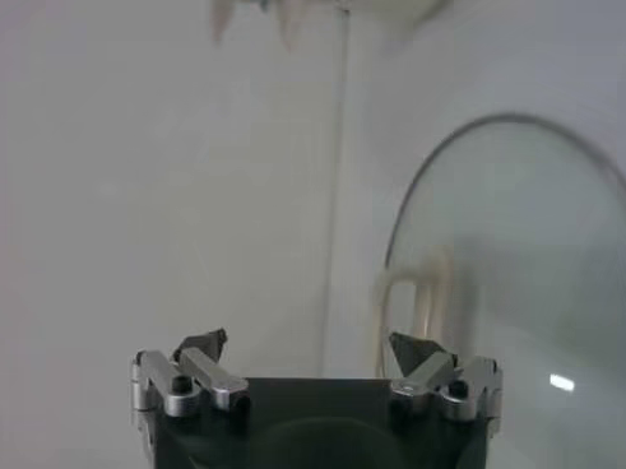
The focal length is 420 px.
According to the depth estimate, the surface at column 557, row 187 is 0.230 m from the camera.
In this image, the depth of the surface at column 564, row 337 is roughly 0.222 m.
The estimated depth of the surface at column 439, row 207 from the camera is 0.347 m.
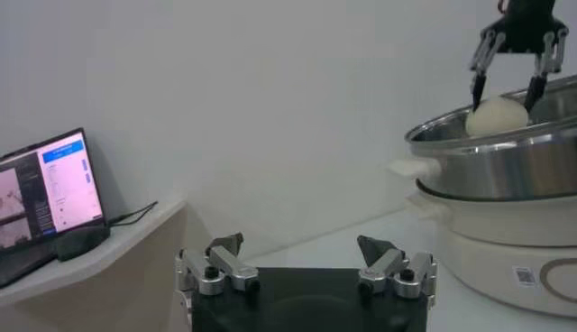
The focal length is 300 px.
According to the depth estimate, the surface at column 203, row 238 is 0.775 m from the camera.
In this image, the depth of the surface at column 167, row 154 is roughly 0.739 m.
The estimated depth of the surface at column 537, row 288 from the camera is 0.319 m.
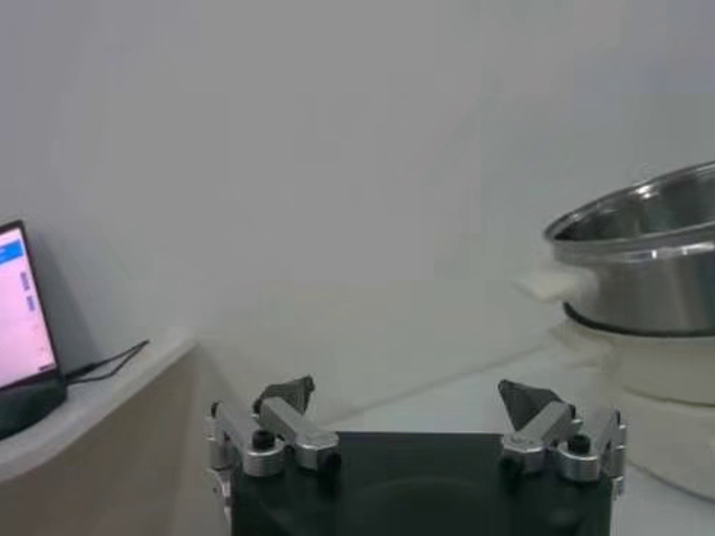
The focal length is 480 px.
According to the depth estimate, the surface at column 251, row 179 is 0.717 m from the camera.
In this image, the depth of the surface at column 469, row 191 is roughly 0.693 m.
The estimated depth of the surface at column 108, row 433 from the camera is 0.801 m.
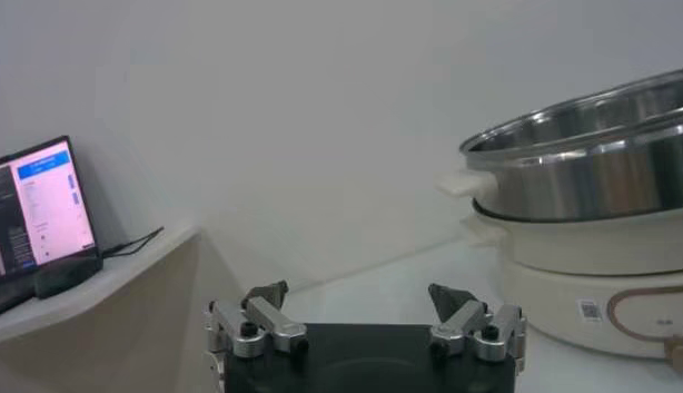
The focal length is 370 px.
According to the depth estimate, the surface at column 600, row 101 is 0.486 m from the camera.
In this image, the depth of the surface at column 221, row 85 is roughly 0.705 m.
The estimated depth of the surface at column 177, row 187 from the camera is 0.749 m.
